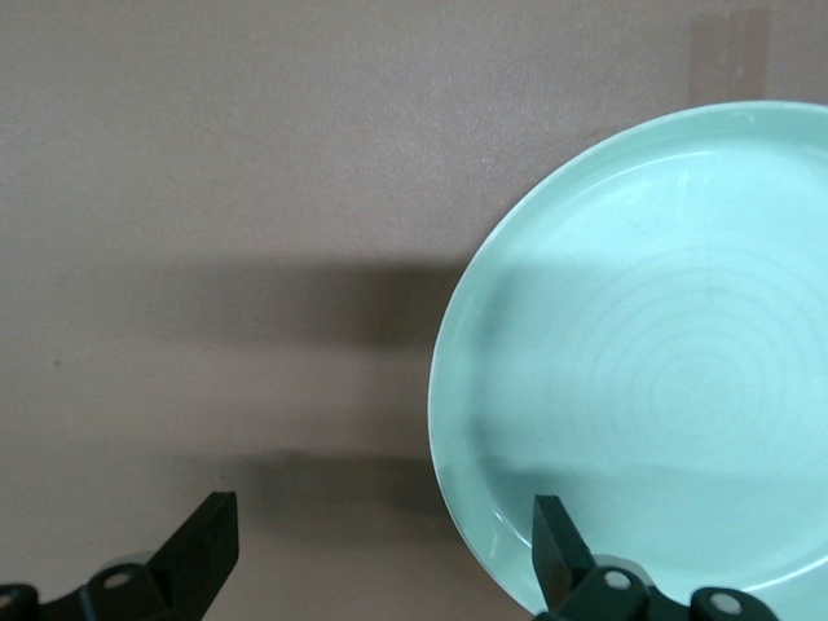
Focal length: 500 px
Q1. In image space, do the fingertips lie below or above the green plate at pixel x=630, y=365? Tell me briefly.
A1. In the image, the fingertips are below the green plate at pixel x=630, y=365.

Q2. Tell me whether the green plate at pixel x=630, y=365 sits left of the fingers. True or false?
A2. False.

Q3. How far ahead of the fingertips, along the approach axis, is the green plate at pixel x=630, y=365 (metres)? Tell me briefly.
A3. It's 0.005 meters.

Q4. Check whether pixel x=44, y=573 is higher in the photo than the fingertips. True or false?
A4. False.

